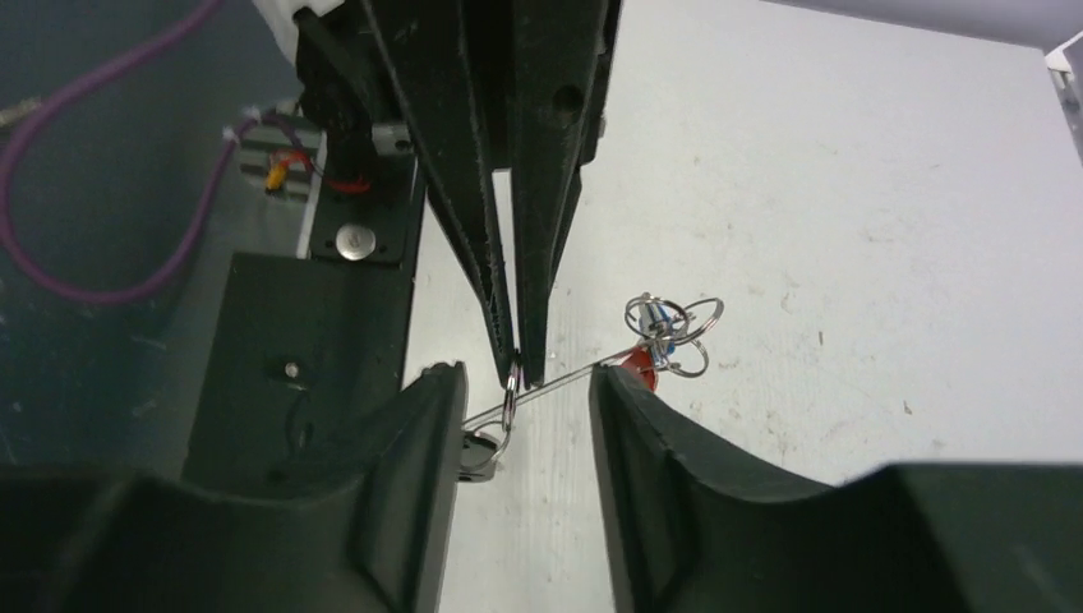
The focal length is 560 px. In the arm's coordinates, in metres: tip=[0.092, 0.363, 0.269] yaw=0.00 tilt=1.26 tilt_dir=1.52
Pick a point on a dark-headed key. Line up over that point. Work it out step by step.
Dark-headed key: at (475, 457)
Where the gripper would land: (474, 469)
Gap right in the image ≈ 0.001 m
Gap up in the image ≈ 0.008 m
Image right, in the arm's axes = (cos(yaw), sin(yaw)) = (cos(0.00), sin(0.00)) = (1.000, 0.000)
Image up, in the arm's axes = (-sin(yaw), cos(yaw)) = (0.000, 1.000)
Move = gap right * image right + gap up * image up = 0.001 * (1.000, 0.000) + 0.008 * (0.000, 1.000) = (0.001, 0.008) m
Target = tip + move = (0.092, 0.363) + (0.001, 0.008) = (0.093, 0.371) m
Distance to move = sqrt(0.001^2 + 0.008^2) = 0.008 m
Lined up before moving (within 0.02 m)? 0.008 < 0.02, so yes
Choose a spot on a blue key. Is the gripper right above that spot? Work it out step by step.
Blue key: at (658, 345)
Where the gripper would land: (474, 469)
Gap right in the image ≈ 0.140 m
Gap up in the image ≈ 0.095 m
Image right, in the arm's axes = (cos(yaw), sin(yaw)) = (cos(0.00), sin(0.00)) = (1.000, 0.000)
Image up, in the arm's axes = (-sin(yaw), cos(yaw)) = (0.000, 1.000)
Move = gap right * image right + gap up * image up = 0.140 * (1.000, 0.000) + 0.095 * (0.000, 1.000) = (0.140, 0.095) m
Target = tip + move = (0.092, 0.363) + (0.140, 0.095) = (0.232, 0.458) m
Distance to move = sqrt(0.140^2 + 0.095^2) = 0.169 m
Lined up (within 0.02 m)? 0.169 >= 0.02, so no
